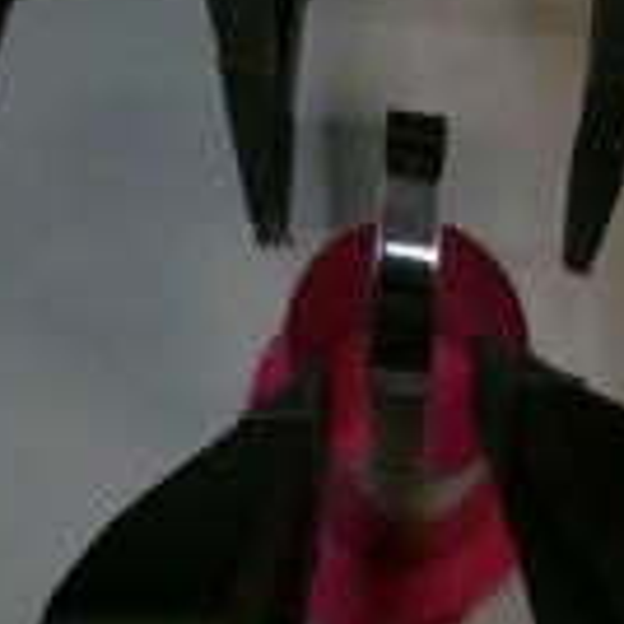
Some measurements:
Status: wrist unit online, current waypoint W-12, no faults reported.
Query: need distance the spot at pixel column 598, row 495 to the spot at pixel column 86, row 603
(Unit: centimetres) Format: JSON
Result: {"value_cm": 5.7}
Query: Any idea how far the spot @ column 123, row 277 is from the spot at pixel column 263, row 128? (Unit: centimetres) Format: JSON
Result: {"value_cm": 8.4}
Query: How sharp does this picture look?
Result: The picture is rather blurry and low in resolution.
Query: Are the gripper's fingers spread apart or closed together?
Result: Open, spread apart
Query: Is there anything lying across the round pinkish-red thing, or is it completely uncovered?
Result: A shiny metallic strip crosses it
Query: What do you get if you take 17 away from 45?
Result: Taking 17 away from 45 leaves 28.
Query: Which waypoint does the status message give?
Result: The status message gives waypoint W-12.
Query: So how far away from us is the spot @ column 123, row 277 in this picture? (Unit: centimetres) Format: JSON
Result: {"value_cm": 23.8}
